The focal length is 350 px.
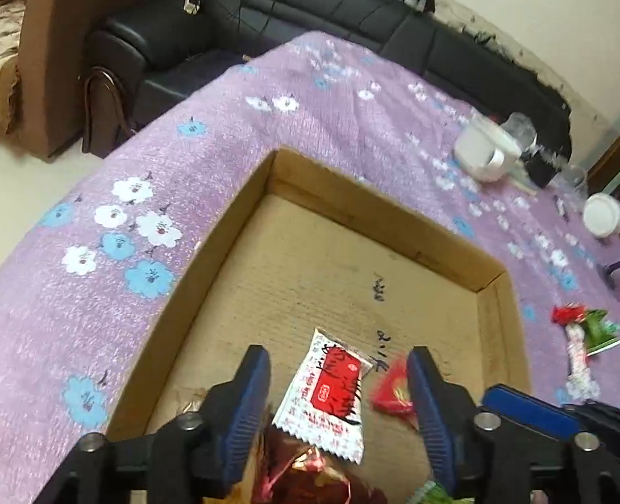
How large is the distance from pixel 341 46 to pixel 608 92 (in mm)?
1750

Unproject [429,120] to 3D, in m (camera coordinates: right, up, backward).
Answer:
(0.181, 0.205, -0.492)

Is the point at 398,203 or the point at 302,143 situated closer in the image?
the point at 398,203

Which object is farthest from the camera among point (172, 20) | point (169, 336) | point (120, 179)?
point (172, 20)

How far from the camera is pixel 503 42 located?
4.179 ft

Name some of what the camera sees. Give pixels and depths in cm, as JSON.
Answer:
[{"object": "white mug", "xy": [485, 151], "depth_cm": 38.2}, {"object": "blurred small red candy packet", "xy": [394, 393], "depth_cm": 17.3}, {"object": "white-and-red snack packet", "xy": [328, 396], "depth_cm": 14.9}, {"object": "black sofa", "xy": [342, 15], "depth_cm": 117.7}, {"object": "shallow cardboard box", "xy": [502, 299], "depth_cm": 23.9}]

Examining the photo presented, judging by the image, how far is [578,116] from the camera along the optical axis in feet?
4.541

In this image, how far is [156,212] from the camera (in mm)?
195

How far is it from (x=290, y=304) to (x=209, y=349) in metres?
0.055

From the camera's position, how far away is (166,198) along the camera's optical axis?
20.4cm

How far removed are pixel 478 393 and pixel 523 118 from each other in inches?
47.31

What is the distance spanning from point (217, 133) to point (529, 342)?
32.4 centimetres

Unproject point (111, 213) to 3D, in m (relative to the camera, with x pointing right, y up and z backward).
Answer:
(-0.116, 0.023, -0.181)

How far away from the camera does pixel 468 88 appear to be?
1.284 metres

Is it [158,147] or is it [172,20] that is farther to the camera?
[172,20]

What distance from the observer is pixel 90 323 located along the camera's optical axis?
141mm

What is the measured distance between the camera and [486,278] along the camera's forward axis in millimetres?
258

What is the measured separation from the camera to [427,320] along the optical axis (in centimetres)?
22.8
